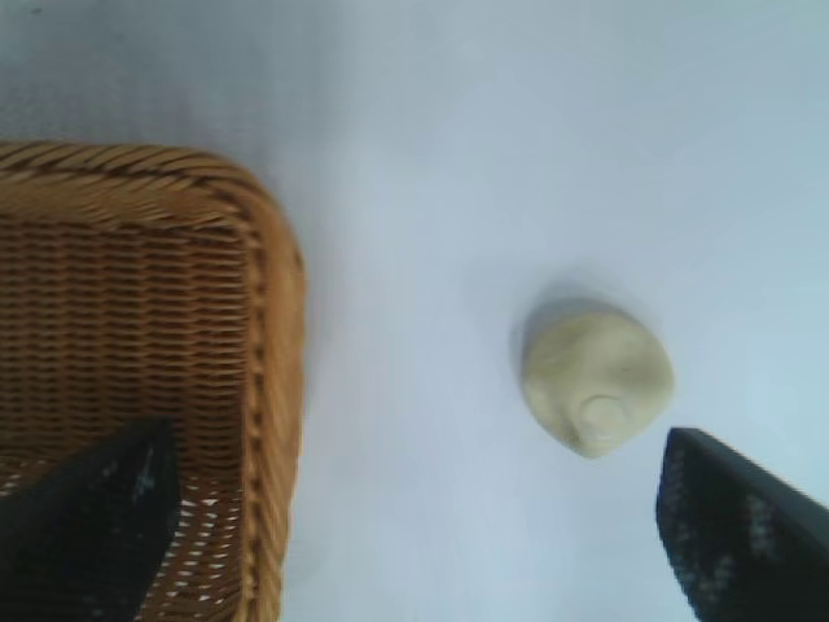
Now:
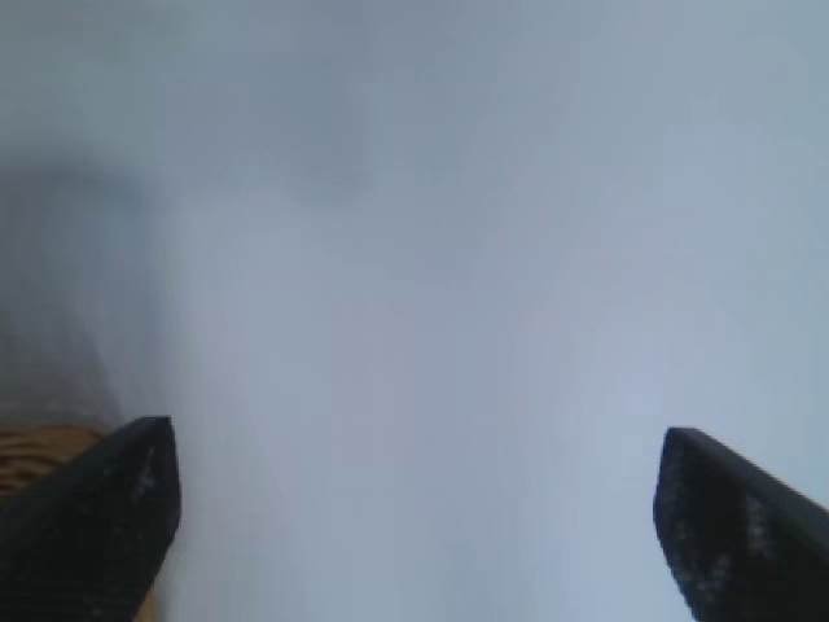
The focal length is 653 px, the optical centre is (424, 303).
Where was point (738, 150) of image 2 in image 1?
out of view
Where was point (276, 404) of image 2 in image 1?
[420, 196]
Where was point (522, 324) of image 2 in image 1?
[694, 130]
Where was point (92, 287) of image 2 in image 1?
[252, 57]
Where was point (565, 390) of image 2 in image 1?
[732, 208]
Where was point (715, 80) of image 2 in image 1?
out of view
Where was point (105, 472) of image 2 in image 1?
on the gripper
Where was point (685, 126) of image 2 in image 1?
out of view
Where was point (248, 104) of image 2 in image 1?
out of view
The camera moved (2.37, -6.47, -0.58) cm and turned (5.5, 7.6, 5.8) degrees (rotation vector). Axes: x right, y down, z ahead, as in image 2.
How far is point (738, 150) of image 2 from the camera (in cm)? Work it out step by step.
In image 1: out of view, so can't triangulate
Depth by eye: about 30.3 cm
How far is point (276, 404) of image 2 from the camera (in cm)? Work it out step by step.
In image 1: (420, 196)
Lens distortion: small
With the camera's turn undone = (420, 196) rotated by (-5.5, -7.6, -5.8) degrees = (326, 264)
Disparity in y = 264 - 404 = -140 px
Pixels from centre = 264 - 303 = -39 px
Depth = (focal length * move down - pixels from centre * move ahead) / disparity = (653 * (-6.47) - (-39) * (-0.58)) / (-140) = (-4224.91 - 22.62) / (-140) = -4247.53 / (-140) = 30.3 cm
